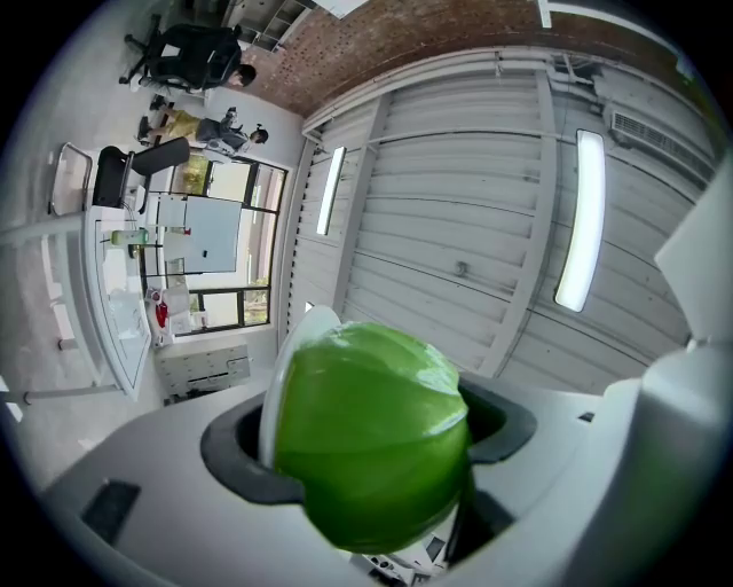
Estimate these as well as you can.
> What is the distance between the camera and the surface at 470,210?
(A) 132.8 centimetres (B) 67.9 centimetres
A
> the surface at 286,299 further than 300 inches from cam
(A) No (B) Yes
A
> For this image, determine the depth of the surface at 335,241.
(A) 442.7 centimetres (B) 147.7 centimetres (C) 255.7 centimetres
C
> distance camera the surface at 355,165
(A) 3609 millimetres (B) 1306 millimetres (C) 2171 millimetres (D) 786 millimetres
C
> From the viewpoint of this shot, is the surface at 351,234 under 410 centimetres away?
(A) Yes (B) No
A
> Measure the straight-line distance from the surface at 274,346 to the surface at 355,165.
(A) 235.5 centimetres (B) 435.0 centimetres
B
